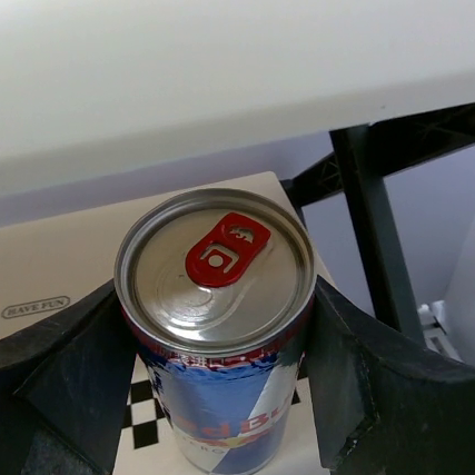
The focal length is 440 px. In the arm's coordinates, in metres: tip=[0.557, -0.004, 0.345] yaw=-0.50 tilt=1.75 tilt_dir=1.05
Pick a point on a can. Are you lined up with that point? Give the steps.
Can: at (214, 270)
Where the gripper would land, going straight down: (220, 281)
Offset right in the image: about 0.003 m
Offset up in the image: about -0.024 m, ignoring height (the point only appears above the landing spot because of the viewpoint)
Image right, in the arm's axes = (cos(yaw), sin(yaw)) = (cos(-0.50), sin(-0.50)) = (0.878, -0.479)
Image up, in the arm's axes = (-sin(yaw), cos(yaw)) = (0.479, 0.878)
Move = offset right * image right + offset up * image up = 0.003 * (0.878, -0.479) + (-0.024) * (0.479, 0.878) = (-0.009, -0.023) m
New position = tip + move = (0.557, -0.004) + (-0.009, -0.023) = (0.548, -0.027) m
Distance to move = sqrt((-0.009)^2 + (-0.023)^2) = 0.025 m
Lined up (within 0.02 m)? 0.025 >= 0.02, so no
